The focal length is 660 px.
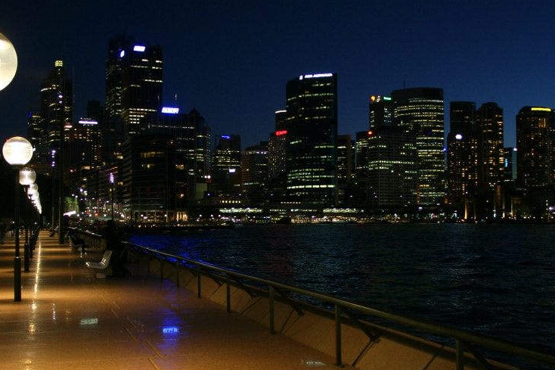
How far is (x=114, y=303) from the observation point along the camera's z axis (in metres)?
13.1

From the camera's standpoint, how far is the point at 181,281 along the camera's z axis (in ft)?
56.7

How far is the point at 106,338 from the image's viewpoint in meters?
9.30

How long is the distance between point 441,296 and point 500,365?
2374 centimetres

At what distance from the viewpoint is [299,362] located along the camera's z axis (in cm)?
775

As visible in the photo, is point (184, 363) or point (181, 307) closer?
point (184, 363)

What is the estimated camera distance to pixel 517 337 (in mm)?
18878

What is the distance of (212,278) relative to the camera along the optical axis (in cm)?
1464

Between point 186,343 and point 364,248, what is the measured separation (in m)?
67.0

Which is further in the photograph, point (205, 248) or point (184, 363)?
point (205, 248)

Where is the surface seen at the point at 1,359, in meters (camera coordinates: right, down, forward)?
(-3.39, 2.14, 7.98)

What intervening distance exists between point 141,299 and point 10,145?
16.4 feet

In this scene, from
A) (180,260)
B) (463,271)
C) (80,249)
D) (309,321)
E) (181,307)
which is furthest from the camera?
(463,271)

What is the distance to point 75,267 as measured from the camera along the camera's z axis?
73.9 feet

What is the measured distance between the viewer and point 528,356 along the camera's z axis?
4995 mm

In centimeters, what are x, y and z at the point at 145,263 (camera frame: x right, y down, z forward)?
(-467, 279, 2311)

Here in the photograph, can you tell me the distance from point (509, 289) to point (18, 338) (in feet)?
93.3

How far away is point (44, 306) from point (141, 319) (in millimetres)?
2775

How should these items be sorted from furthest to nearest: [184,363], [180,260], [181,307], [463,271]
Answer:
[463,271], [180,260], [181,307], [184,363]

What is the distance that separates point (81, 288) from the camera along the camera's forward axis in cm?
1590

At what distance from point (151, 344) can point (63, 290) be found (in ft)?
24.2

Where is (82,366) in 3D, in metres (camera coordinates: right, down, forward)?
(-2.28, 2.12, 7.57)

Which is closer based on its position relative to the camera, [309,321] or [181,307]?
[309,321]
